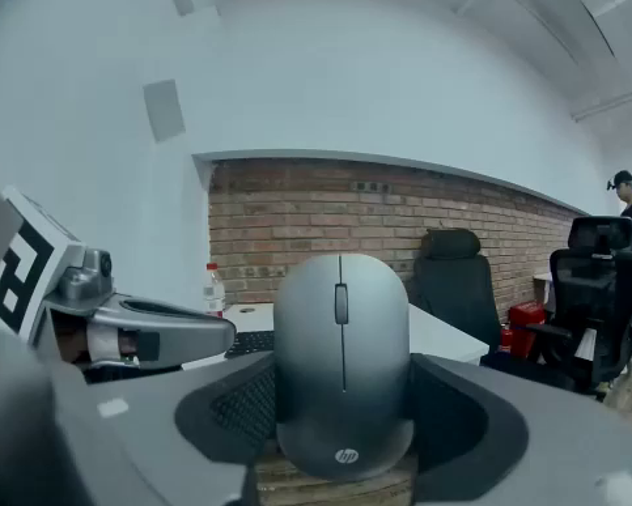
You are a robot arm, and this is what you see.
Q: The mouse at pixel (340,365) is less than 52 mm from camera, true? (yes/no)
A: No
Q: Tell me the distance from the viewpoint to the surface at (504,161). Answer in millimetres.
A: 850 mm
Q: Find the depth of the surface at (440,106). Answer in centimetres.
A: 80.3 cm
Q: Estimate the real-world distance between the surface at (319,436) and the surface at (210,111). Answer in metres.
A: 1.059 m
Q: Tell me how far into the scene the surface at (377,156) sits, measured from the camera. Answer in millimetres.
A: 809 mm
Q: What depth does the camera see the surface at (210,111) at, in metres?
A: 0.726 m
